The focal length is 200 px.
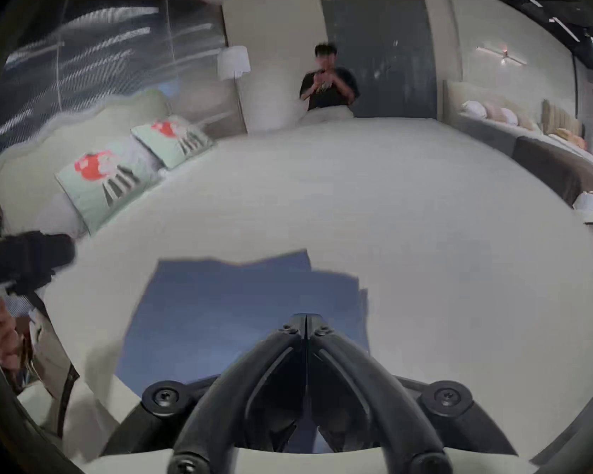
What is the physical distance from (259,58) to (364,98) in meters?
1.545

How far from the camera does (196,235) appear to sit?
32.8 cm

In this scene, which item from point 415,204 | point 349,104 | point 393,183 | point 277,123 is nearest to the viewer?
point 415,204

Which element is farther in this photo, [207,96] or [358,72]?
[358,72]

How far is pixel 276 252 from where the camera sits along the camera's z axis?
0.257 meters

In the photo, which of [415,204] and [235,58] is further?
[235,58]

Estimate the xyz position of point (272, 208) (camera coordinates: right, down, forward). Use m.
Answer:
(-0.041, -0.049, 0.348)

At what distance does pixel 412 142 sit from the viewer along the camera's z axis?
0.555m

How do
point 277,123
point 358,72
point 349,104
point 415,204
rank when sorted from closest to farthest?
point 415,204
point 349,104
point 358,72
point 277,123

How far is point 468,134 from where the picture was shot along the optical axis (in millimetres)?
1598

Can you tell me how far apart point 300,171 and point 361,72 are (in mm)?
2579

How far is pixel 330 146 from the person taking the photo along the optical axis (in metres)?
0.614

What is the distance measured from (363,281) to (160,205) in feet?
1.878

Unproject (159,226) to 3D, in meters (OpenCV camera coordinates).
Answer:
(-0.315, -0.021, 0.393)

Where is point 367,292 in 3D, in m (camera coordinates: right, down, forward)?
(0.069, 0.055, 0.185)

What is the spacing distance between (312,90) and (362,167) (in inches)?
58.32

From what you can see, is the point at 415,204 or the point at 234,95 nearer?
the point at 415,204

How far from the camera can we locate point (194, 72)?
1419 mm

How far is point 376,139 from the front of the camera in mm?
617

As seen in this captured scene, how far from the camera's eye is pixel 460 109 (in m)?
1.648

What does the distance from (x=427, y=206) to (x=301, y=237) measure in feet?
0.670

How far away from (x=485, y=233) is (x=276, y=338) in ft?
0.986

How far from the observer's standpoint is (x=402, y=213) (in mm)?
269
